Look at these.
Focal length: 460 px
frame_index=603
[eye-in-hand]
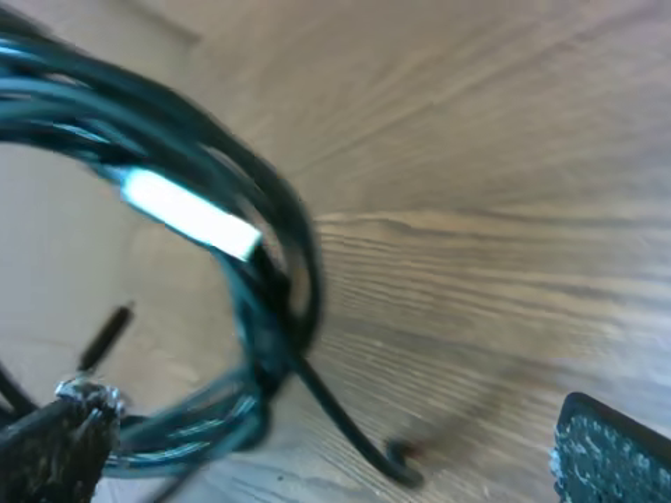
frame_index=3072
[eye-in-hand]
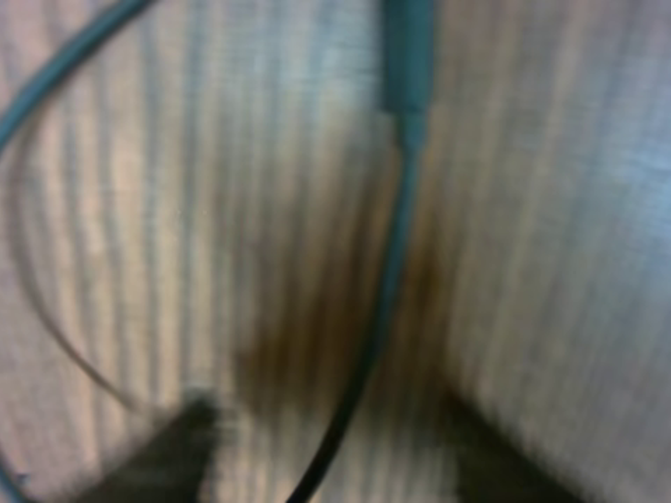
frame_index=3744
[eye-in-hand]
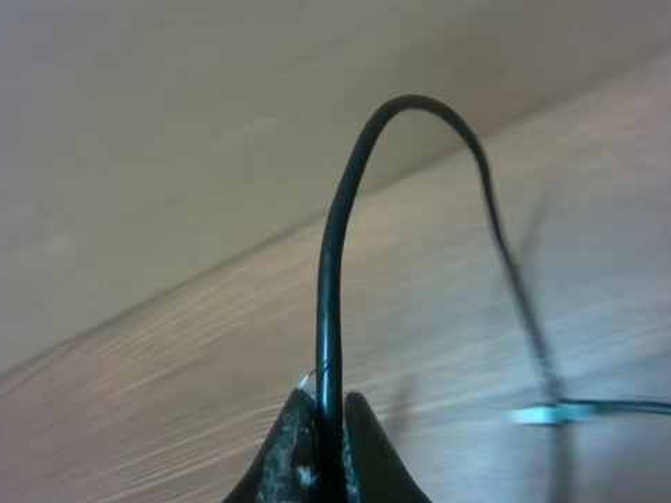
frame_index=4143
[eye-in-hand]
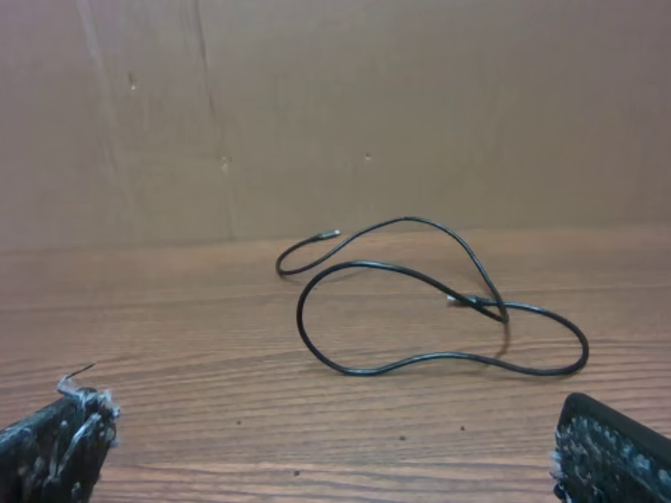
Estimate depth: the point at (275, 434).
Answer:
32.7 cm
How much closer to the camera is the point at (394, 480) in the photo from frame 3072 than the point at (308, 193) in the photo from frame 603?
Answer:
27.9 cm
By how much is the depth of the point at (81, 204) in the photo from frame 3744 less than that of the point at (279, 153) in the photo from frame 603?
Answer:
14.6 cm
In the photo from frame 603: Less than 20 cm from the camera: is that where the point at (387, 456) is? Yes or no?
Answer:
No
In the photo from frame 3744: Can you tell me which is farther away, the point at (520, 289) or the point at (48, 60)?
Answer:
The point at (520, 289)
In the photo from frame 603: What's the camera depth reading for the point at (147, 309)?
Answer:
66.6 cm
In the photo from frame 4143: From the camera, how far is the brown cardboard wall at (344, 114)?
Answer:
57.4 cm
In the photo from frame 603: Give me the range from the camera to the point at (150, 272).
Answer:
70.5 cm
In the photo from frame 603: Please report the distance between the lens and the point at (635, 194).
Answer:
18.3 cm
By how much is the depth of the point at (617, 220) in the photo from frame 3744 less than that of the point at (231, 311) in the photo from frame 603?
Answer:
18.9 cm
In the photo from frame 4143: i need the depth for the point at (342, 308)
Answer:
47.2 cm
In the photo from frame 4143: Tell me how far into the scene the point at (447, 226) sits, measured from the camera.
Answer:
63.1 cm
